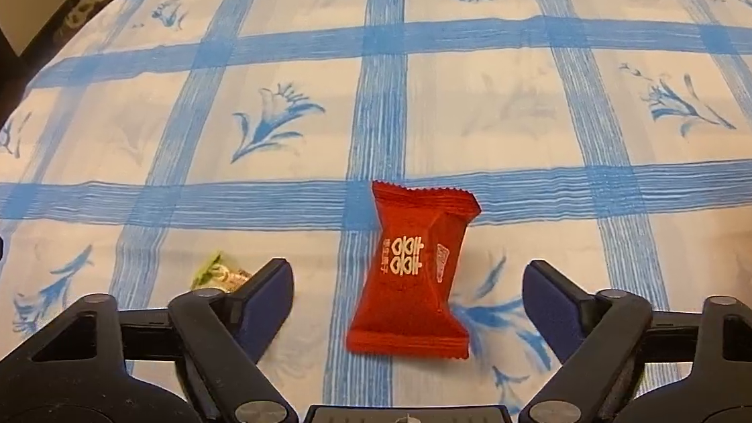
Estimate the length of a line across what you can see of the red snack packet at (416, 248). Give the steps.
Real size ≈ 6.4 cm
Endpoints: (406, 358), (423, 188)
Apparent size = √((423 - 406)² + (358 - 188)²) = 171 px
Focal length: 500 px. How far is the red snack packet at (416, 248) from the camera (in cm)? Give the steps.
Depth = focal length × real size / apparent size = 500 × 6.4 / 171 = 18.7 cm
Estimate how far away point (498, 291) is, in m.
0.19
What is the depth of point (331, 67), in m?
0.29
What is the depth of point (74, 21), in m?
1.75
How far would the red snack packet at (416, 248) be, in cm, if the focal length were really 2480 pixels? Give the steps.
Depth = focal length × real size / apparent size = 2480 × 6.4 / 171 = 92.8 cm
